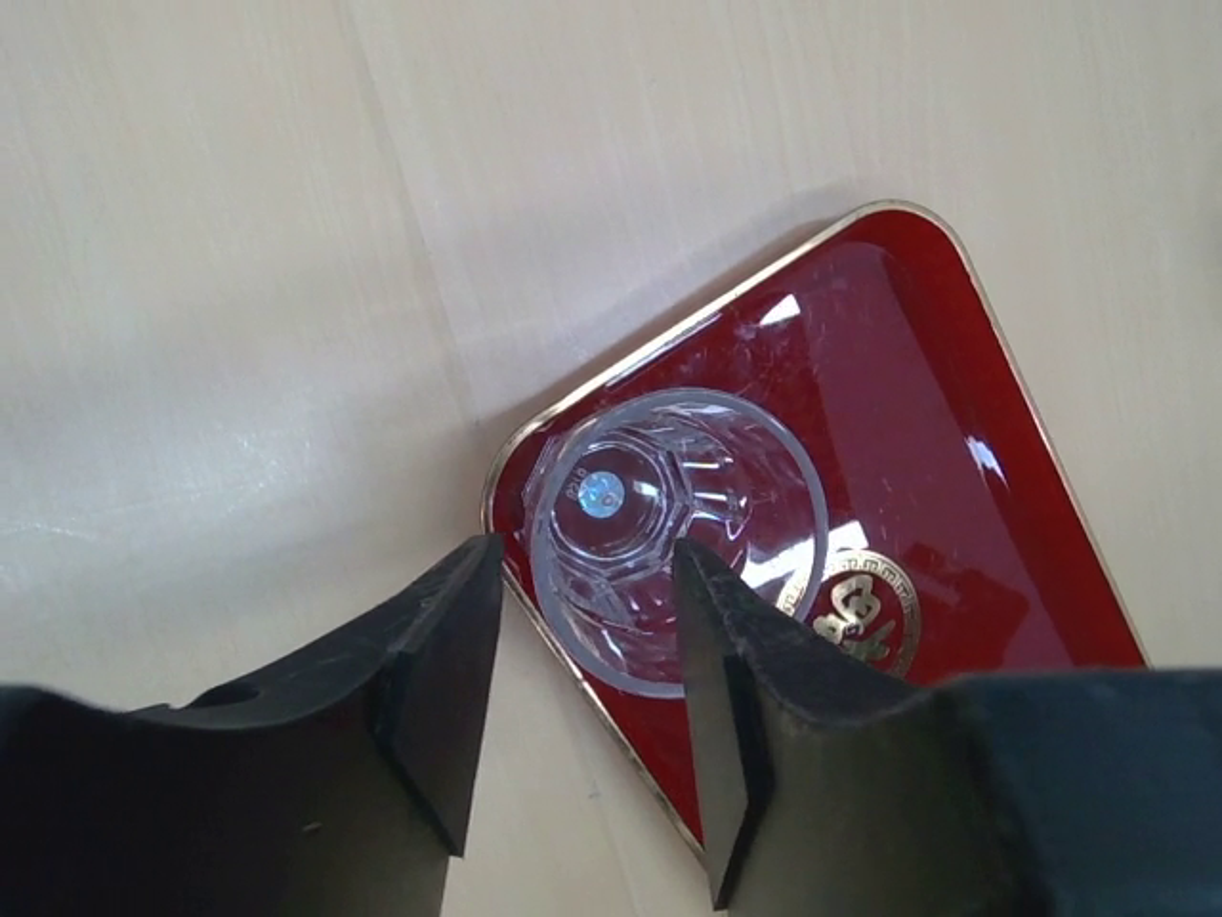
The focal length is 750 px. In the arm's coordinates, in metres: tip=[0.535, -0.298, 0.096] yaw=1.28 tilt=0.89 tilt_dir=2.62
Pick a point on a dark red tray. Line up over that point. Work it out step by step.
Dark red tray: pixel (863, 339)
Where the gripper would land: (542, 524)
Error right in the image ≈ 0.104 m
Error up in the image ≈ 0.052 m
Image right, in the arm's axes = (cos(yaw), sin(yaw)) = (cos(1.28), sin(1.28)) = (0.287, 0.958)
Image up, in the arm's axes = (-sin(yaw), cos(yaw)) = (-0.958, 0.287)
Move = error right × image right + error up × image up = 0.104 × (0.287, 0.958) + 0.052 × (-0.958, 0.287) = (-0.020, 0.115) m
Target = tip + move = (0.535, -0.298) + (-0.020, 0.115) = (0.515, -0.183) m
Length of the move = √((-0.020)² + 0.115²) = 0.117 m
Already lined up (within 0.02 m)? 0.117 ≥ 0.02, so no
